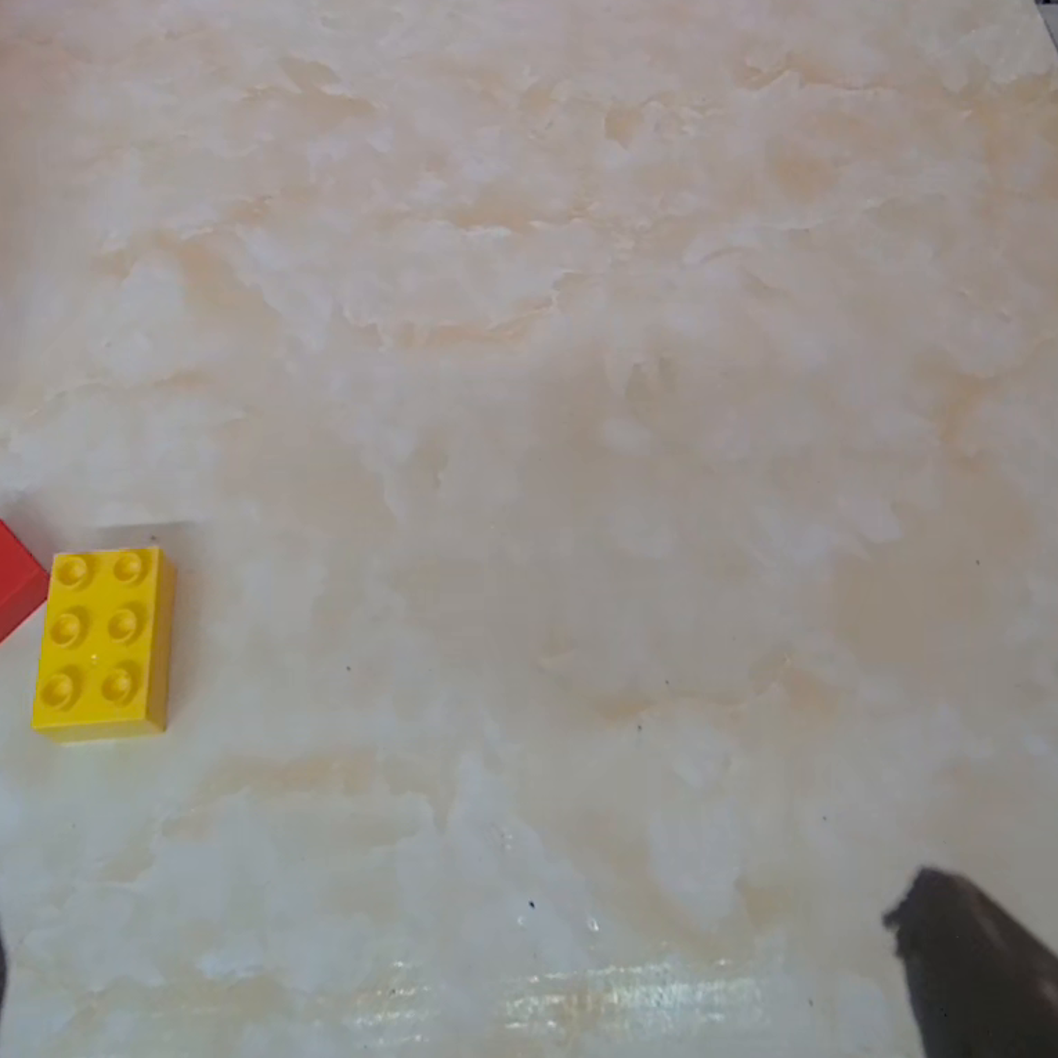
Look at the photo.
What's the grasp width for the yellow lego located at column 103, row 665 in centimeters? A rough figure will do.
3
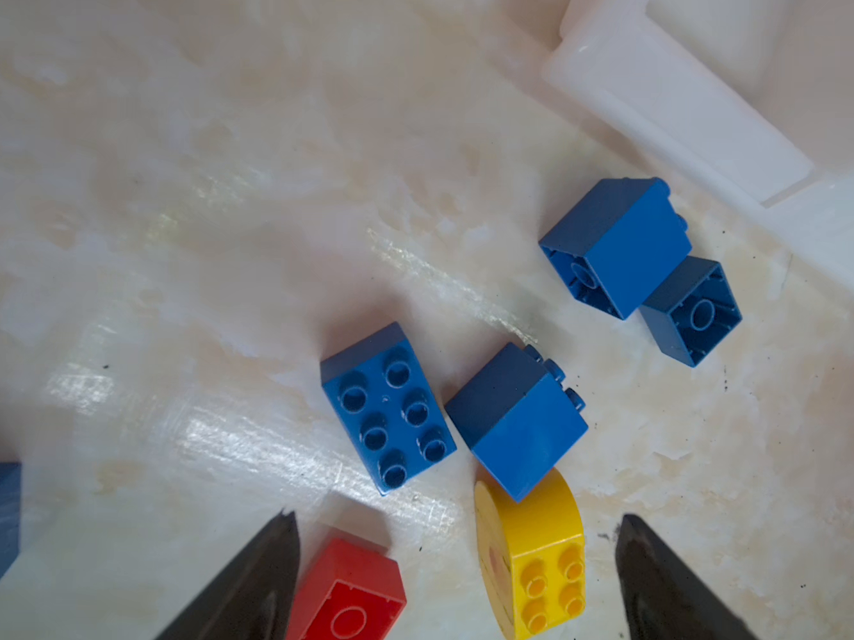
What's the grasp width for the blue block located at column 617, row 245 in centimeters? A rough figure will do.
5
